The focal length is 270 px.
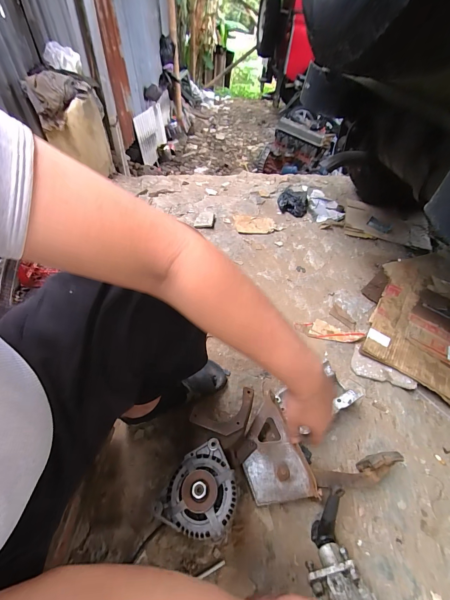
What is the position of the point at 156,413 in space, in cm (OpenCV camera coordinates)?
(-17.0, 28.3, 68.3)

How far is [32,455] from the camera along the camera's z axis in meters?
0.30

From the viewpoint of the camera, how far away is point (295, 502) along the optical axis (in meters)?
0.64

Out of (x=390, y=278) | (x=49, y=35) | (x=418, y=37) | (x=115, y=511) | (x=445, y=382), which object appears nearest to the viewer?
(x=418, y=37)

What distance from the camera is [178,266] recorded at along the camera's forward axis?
0.867 feet

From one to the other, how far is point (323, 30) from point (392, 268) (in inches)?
34.04

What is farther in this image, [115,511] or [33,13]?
[33,13]

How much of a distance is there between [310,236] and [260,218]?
0.836ft

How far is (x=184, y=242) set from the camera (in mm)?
264

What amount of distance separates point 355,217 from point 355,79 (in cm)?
67.9

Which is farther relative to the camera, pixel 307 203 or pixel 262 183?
pixel 262 183

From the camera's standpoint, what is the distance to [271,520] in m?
0.61

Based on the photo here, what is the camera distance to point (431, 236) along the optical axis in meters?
1.23

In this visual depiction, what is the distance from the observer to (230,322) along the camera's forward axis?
11.92 inches

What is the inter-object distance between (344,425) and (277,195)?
3.867 feet

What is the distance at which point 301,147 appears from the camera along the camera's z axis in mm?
2096

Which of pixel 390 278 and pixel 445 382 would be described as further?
pixel 390 278

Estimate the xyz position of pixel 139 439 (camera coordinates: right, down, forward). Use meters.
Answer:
(-0.217, 0.354, 0.696)

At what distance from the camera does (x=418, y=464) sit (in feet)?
2.26

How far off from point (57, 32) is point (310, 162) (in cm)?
170.4

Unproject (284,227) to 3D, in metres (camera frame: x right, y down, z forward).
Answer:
(0.287, -0.350, 1.318)

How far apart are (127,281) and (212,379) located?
569 millimetres

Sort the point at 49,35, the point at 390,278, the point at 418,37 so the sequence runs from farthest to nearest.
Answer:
the point at 49,35 > the point at 390,278 > the point at 418,37
